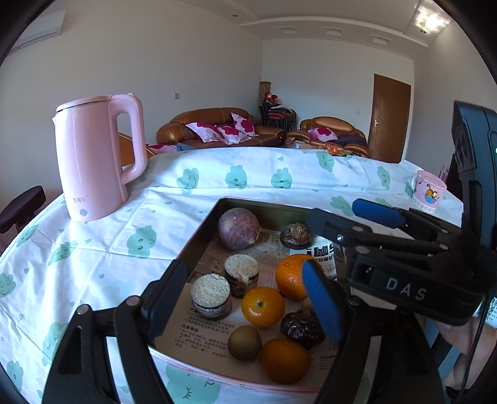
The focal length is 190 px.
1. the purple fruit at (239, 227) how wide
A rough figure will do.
Approx. 5 cm
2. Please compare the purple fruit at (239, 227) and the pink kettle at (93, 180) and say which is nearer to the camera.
The purple fruit
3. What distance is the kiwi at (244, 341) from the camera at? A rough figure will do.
Approx. 11 cm
